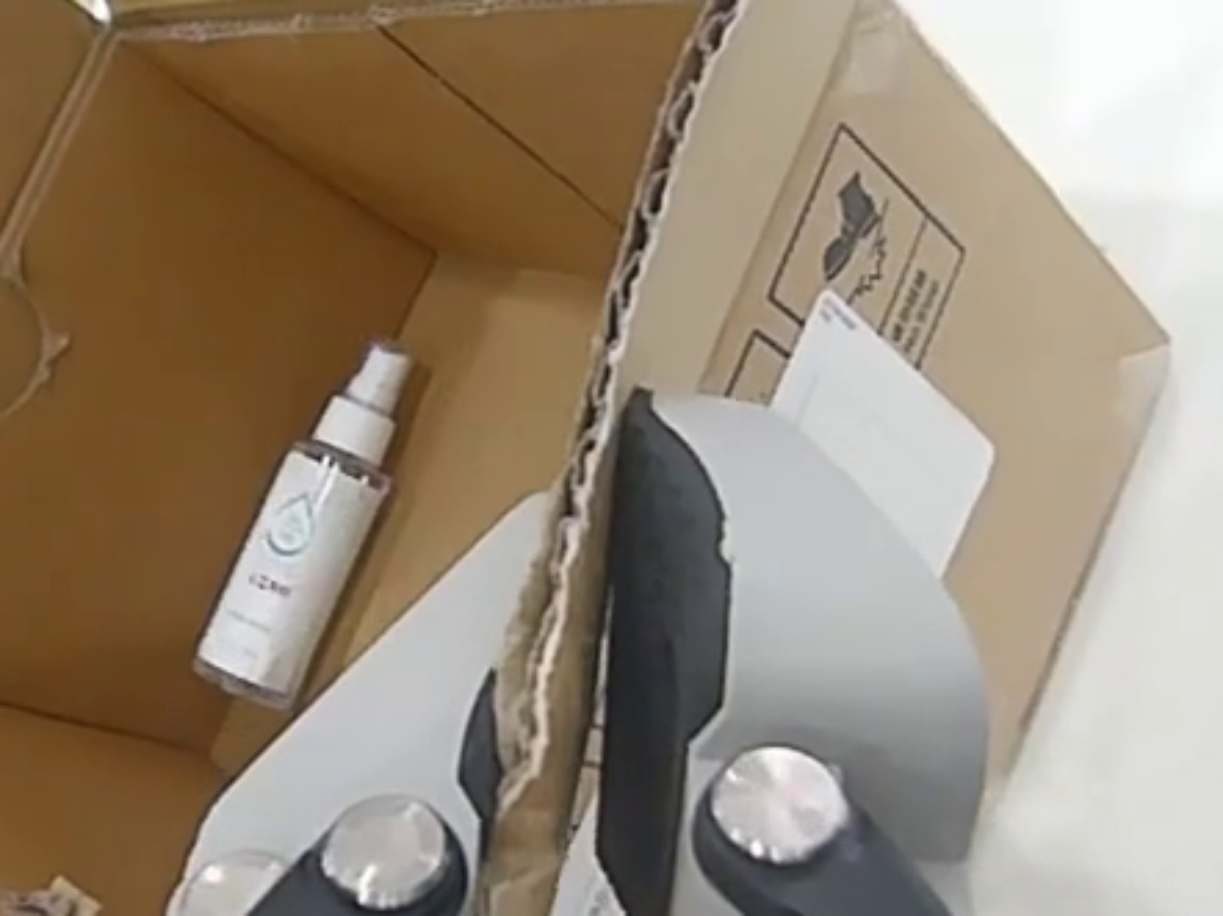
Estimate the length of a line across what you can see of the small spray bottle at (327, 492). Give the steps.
Actual size: about 13.1 cm
Opposite edges: (236, 694), (394, 346)
Size in the image = sqrt((394 - 236)^2 + (694 - 346)^2) = 382 px
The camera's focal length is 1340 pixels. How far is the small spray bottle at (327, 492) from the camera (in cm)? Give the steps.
Distance = focal length * actual size / size in the image = 1340 * 13.1 / 382 = 46.0 cm
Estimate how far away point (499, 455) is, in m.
0.458
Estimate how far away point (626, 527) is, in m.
0.114
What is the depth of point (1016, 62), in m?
0.392
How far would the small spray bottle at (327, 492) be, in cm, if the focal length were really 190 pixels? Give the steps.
Distance = focal length * actual size / size in the image = 190 * 13.1 / 382 = 6.5 cm
